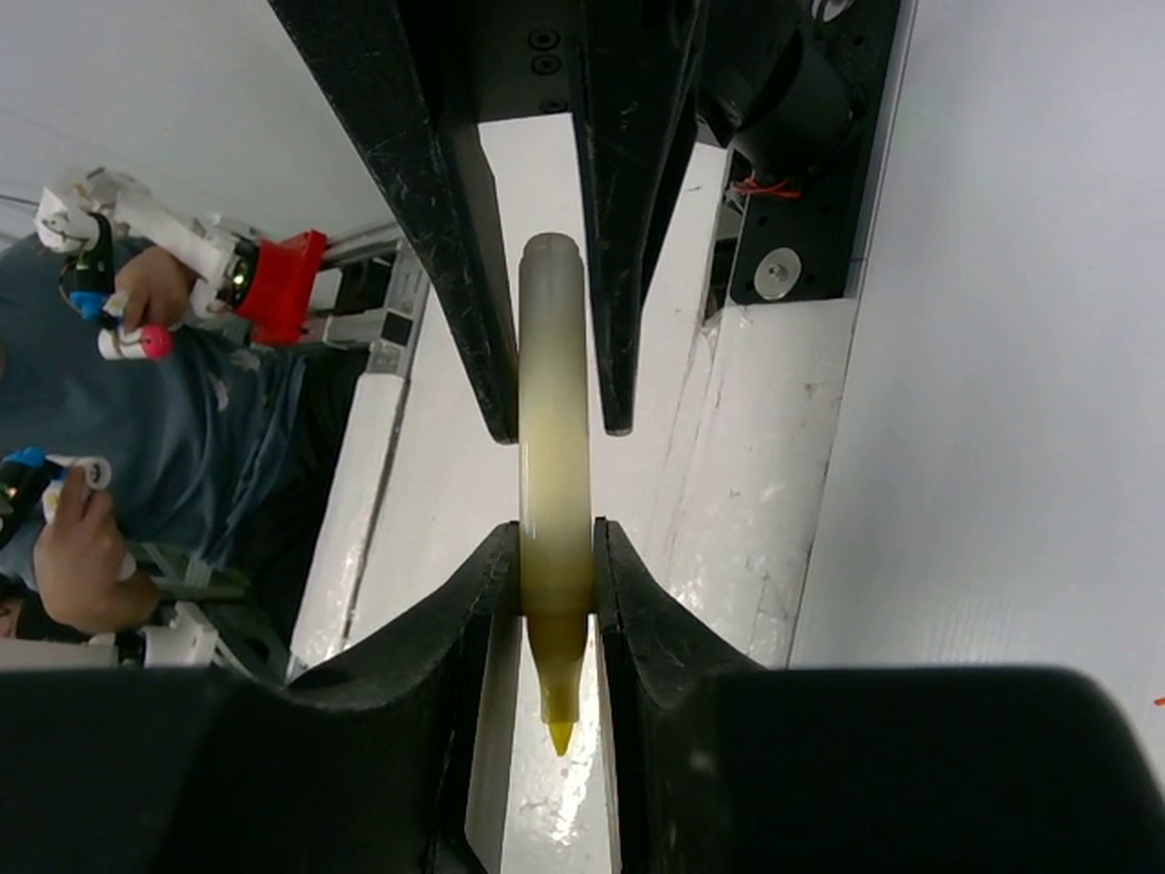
How much is the width of the marker at <552, 310>, in meters?
Answer:
0.013 metres
Roughly how long would you say the marker at <552, 310> is?
a: 0.170 metres b: 0.102 metres
Answer:
b
